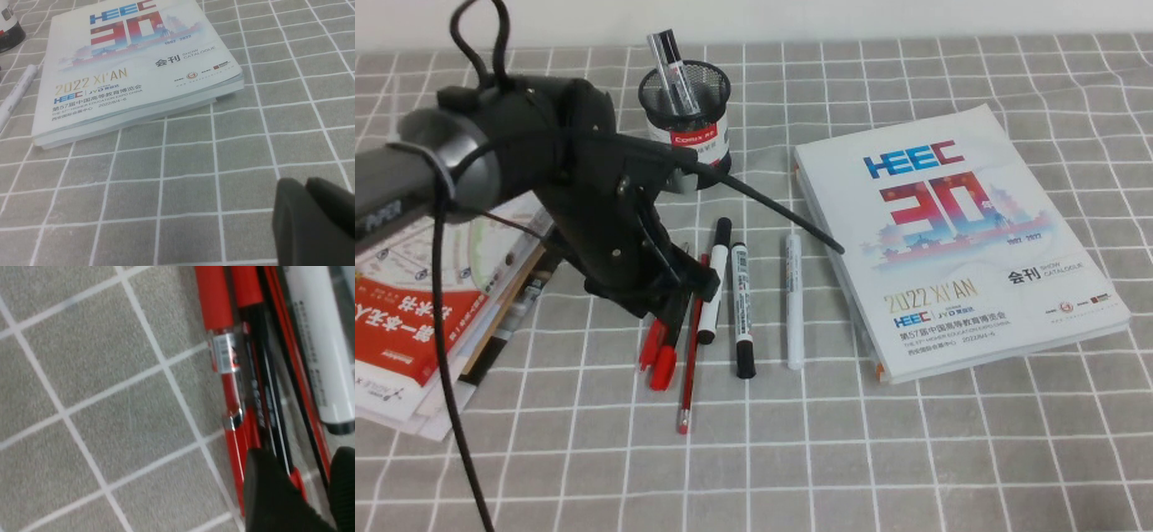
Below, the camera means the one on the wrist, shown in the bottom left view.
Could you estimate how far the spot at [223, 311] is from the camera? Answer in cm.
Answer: 14 centimetres
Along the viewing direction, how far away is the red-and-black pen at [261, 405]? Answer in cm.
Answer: 14 centimetres
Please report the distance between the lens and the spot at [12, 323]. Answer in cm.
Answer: 14 centimetres
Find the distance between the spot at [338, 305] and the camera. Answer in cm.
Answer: 15 centimetres
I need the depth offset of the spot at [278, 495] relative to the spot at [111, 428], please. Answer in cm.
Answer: -7 centimetres
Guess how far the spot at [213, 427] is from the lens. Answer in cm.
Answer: 15 centimetres
